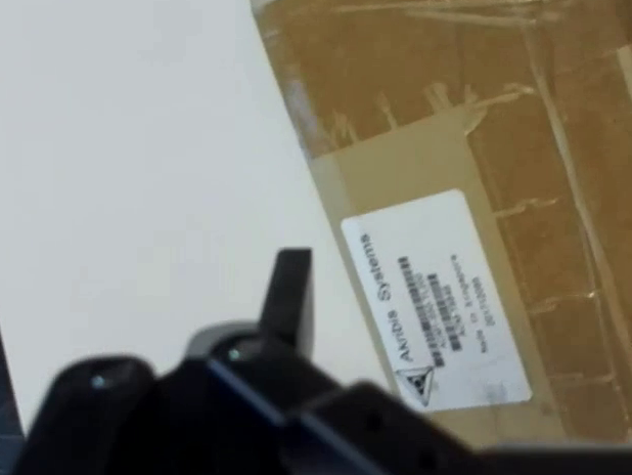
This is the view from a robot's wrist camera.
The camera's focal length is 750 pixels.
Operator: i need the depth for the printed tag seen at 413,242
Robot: Looks like 251 millimetres.
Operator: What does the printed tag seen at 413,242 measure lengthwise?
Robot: Approximately 74 millimetres.
